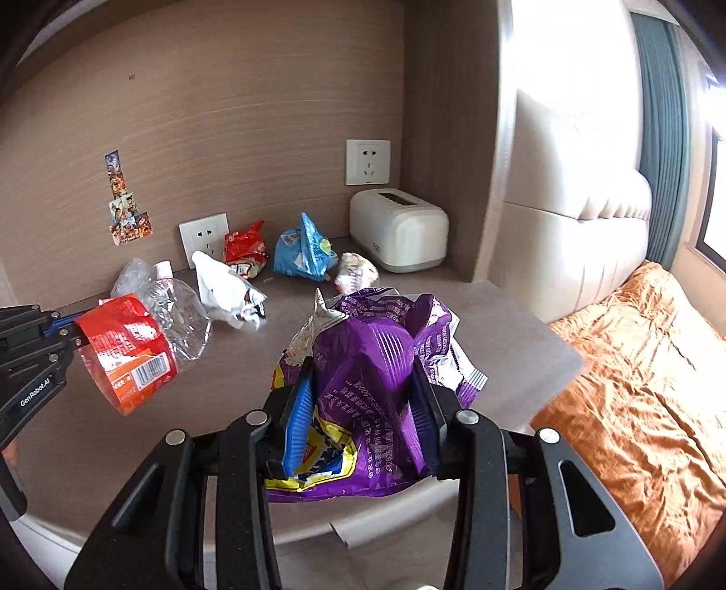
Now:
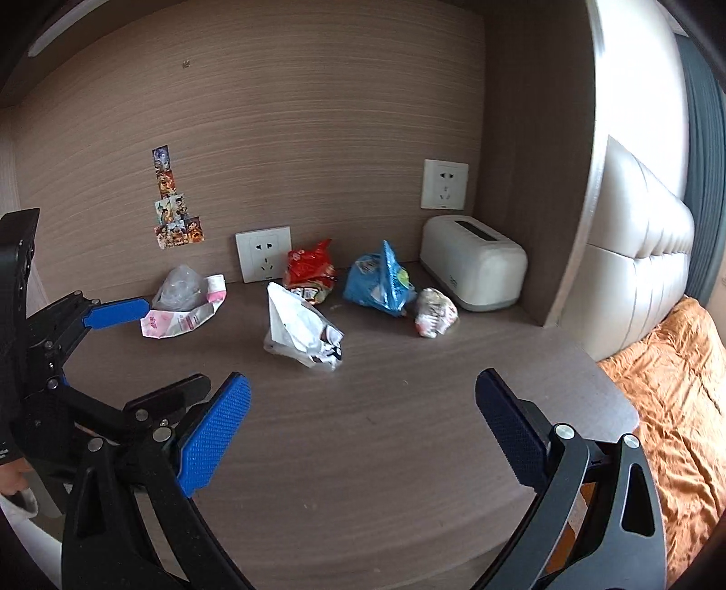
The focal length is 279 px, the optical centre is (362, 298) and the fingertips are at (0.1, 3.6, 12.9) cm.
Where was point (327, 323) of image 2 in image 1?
[251, 287]
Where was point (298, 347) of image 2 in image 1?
[223, 307]
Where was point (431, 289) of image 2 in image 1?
[350, 253]
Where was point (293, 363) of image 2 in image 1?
[224, 327]
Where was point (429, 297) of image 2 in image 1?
[348, 260]
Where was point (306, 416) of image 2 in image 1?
[234, 369]
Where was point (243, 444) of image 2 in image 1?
[180, 397]
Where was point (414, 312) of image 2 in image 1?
[335, 275]
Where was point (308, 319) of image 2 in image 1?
[233, 284]
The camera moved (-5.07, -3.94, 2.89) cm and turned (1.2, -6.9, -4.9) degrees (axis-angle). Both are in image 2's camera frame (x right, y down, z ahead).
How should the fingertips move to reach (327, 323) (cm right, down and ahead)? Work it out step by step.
In image 1: (251, 287)
Lens distortion: too large to triangulate
Depth ≈ 27.2 cm
Right of the camera = (x − centre x) × depth / focal length = (327 − 362) × 27.2 / 279 = -3.4 cm
Down from the camera = (y − centre y) × depth / focal length = (323 − 298) × 27.2 / 279 = 2.4 cm
Offset = (right, down, depth) − fingertips = (-3.4, 2.4, 27.2) − (0.1, 3.6, 12.9) = (-3.5, -1.2, 14.3) cm
Would the fingertips close on that exact spot? no
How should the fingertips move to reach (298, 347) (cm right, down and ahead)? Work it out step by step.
In image 1: (223, 307)
Lens distortion: small
With the camera's turn undone = (223, 307) rotated by (-1.2, 6.9, 4.9) degrees = (262, 302)
Disparity in y = 302 − 347 = -45 px
Pixels from centre = 302 − 298 = 4 px
Depth = (focal length × move down − pixels from centre × move ahead) / disparity = (279 × (-3.94) − 4 × 2.89) / (-45) = (-1099.26 − 11.56) / (-45) = -1110.82 / (-45) = 24.7 cm
Right of the camera ≈ -5.8 cm
Down from the camera ≈ 4.5 cm
Offset = (right, down, depth) − fingertips = (-5.8, 4.5, 24.7) − (0.1, 3.6, 12.9) = (-5.9, 0.9, 11.8) cm
Would the fingertips close on that exact spot? no
